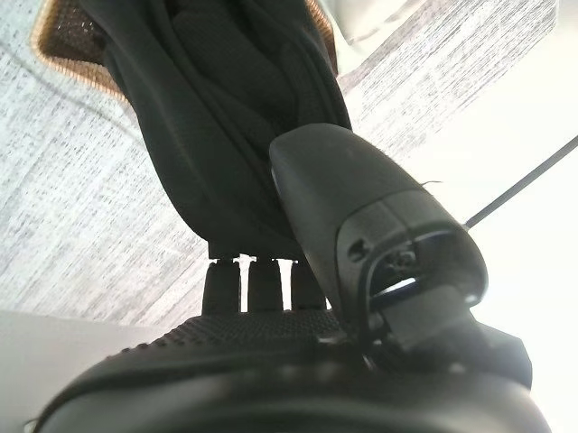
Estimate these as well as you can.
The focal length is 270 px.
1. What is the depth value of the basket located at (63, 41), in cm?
40
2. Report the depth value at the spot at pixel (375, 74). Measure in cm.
98
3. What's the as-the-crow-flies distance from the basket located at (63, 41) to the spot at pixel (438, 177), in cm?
168
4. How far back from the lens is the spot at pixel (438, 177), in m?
1.58
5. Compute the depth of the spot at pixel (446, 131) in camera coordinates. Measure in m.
1.35
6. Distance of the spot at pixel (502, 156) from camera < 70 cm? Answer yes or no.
no
